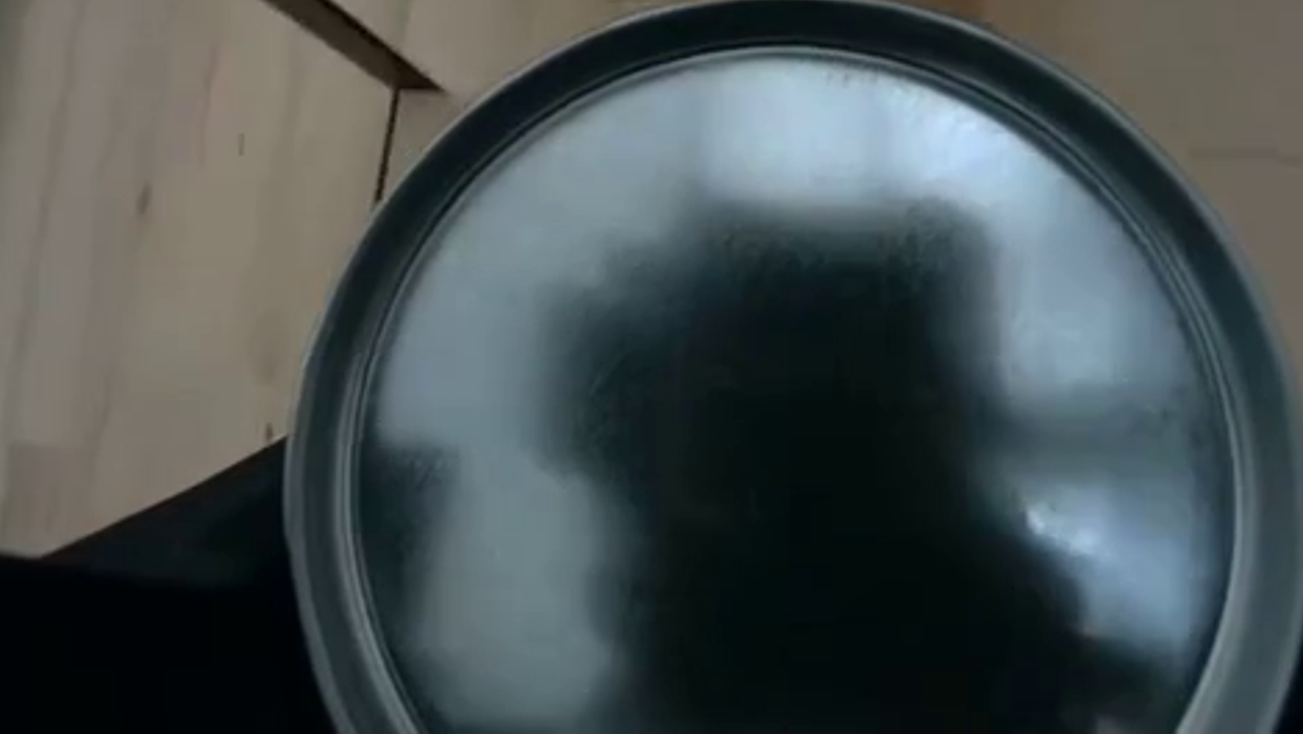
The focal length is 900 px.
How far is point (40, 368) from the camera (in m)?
0.221
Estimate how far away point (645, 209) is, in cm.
6.2
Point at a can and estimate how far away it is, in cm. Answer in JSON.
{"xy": [798, 373], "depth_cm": 6.2}
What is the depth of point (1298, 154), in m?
0.146
